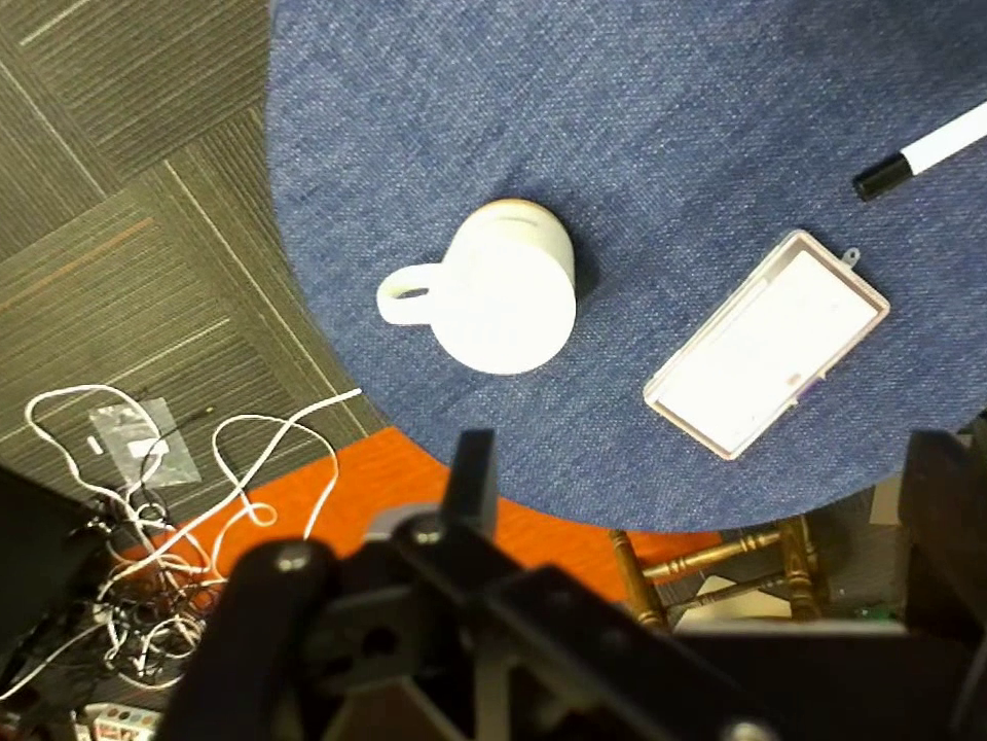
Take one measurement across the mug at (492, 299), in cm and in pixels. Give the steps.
Real size ≈ 9.1 cm
Edges: (451, 243), (541, 364)
Apparent size = √((541 − 451)² + (364 − 243)²) = 151 px
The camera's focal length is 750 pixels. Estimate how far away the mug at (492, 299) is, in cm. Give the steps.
Distance = focal length × real size / apparent size = 750 × 9.1 / 151 = 45.2 cm
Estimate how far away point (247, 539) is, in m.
1.655
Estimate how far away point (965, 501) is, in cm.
13.6
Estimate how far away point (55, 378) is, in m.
1.483
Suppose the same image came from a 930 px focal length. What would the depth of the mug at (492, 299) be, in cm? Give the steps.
Distance = focal length × real size / apparent size = 930 × 9.1 / 151 = 56.0 cm
